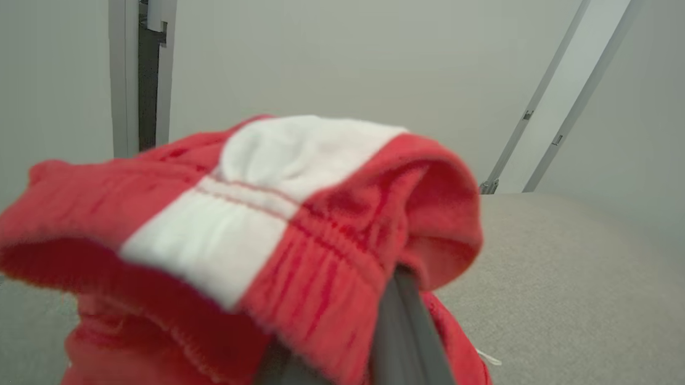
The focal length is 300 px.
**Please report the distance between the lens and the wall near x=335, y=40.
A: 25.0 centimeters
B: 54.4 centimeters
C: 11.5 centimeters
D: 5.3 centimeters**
B

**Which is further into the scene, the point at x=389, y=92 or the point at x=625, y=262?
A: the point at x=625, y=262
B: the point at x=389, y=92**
B

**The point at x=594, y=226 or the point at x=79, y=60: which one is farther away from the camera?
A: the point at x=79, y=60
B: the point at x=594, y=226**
B

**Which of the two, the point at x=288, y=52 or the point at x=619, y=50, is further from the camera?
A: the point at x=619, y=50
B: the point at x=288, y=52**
A

